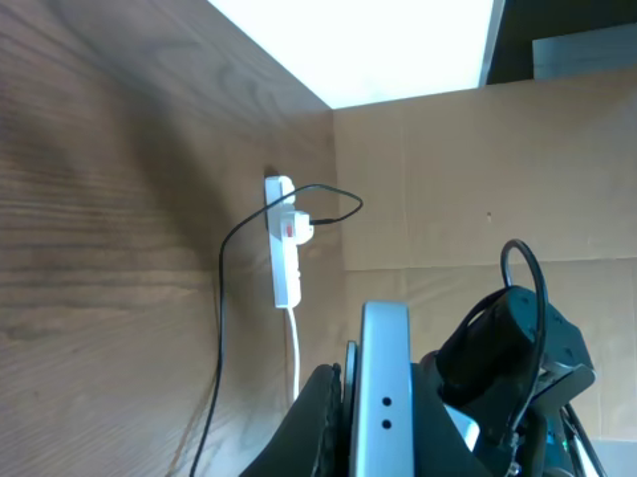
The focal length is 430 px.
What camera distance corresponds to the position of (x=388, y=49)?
758mm

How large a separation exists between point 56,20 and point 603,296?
104.3cm

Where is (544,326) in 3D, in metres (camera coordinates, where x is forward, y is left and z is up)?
(0.247, -0.136, -0.053)

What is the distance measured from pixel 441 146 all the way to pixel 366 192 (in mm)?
213

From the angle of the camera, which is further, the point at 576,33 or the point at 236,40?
the point at 576,33

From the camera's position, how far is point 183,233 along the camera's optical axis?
0.480 meters

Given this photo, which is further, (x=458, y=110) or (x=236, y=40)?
(x=458, y=110)

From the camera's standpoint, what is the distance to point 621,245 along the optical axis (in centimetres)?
87.9

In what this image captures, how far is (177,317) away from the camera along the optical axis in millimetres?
459

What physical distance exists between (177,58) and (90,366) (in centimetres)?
32.8

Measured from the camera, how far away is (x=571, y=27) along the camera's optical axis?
870 mm

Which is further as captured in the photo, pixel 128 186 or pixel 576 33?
pixel 576 33

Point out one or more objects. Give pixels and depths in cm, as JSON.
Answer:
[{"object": "brown cardboard panel", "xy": [516, 174], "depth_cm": 94.9}]

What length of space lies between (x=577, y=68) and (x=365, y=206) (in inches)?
22.67

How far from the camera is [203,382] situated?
1.623 feet

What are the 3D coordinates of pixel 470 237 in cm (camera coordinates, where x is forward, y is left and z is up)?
(99.7, -36.2, 0.2)

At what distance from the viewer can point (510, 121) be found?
94.6 cm

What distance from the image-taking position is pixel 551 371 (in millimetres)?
239
